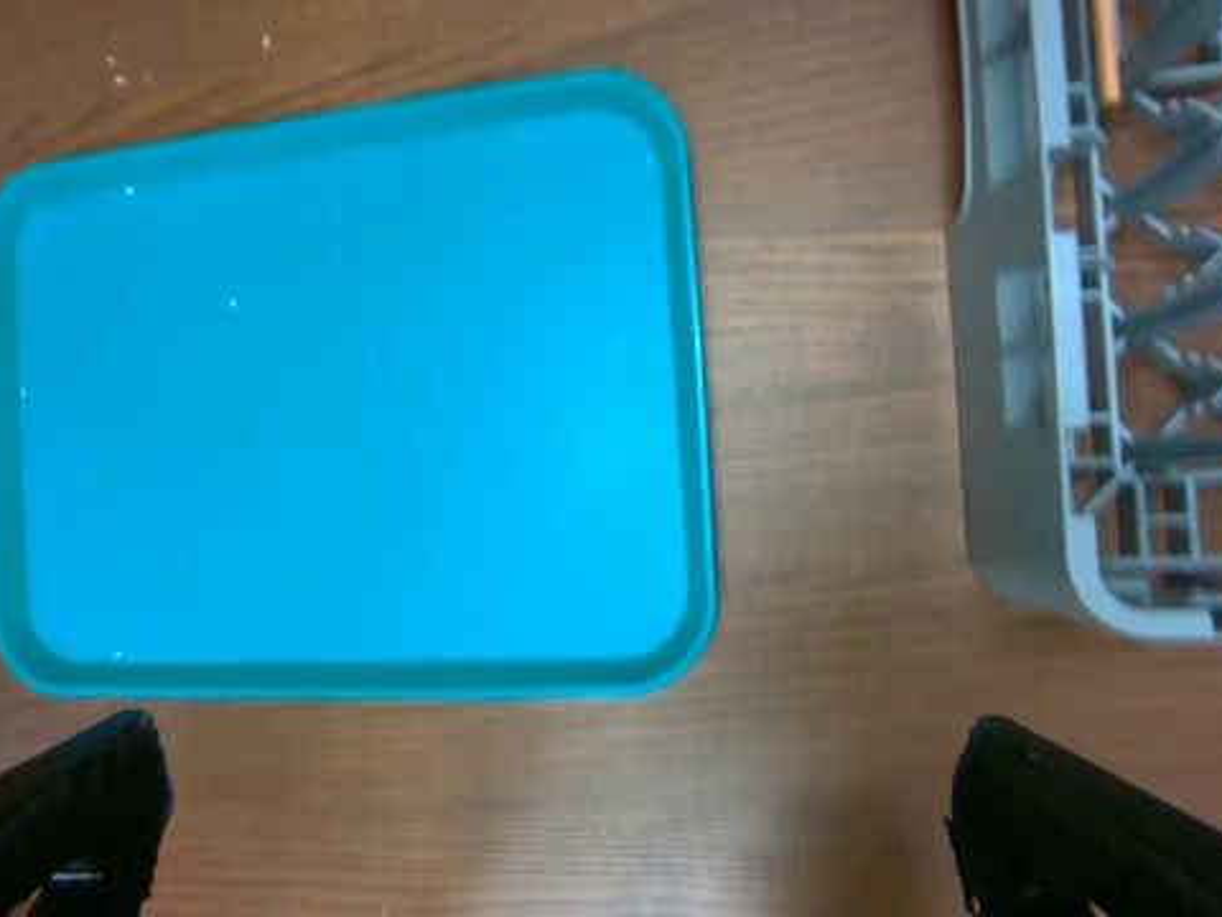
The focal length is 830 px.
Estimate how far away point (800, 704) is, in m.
0.385
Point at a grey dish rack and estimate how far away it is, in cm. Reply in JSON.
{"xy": [1177, 332], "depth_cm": 35.1}
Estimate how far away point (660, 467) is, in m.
0.400
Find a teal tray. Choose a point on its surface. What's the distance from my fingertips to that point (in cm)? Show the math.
Where the fingertips would meet: at (556, 759), depth ~ 9.5 cm
Teal tray: at (350, 383), depth ~ 43.8 cm
Ahead = object depth - fingertip depth = 43.8 - 9.5 = 34.3 cm
Right of the fingertips ~ -11.0 cm
Down from the fingertips ~ -7.3 cm
Distance = sqrt(ahead**2 + right**2 + down**2) = sqrt(34.3**2 + (-11.0)**2 + (-7.3)**2) = 36.8 cm
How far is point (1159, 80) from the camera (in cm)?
34.7
